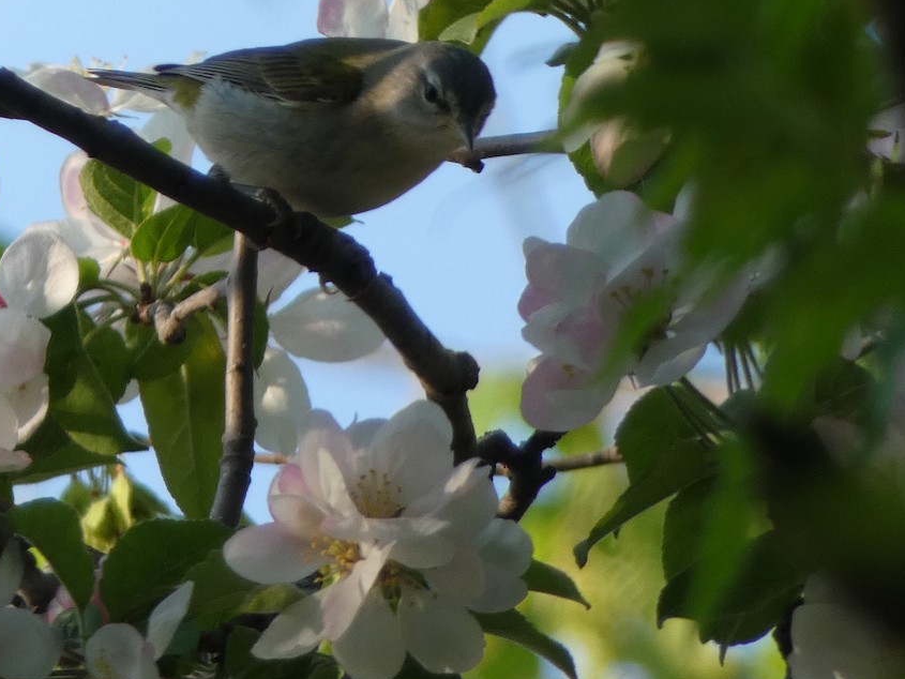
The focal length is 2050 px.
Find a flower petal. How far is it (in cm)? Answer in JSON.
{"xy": [325, 328], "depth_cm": 46.8}
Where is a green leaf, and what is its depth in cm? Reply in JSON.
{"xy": [189, 419], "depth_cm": 44.3}
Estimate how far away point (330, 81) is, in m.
0.682
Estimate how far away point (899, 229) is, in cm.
21.0
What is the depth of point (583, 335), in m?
0.352
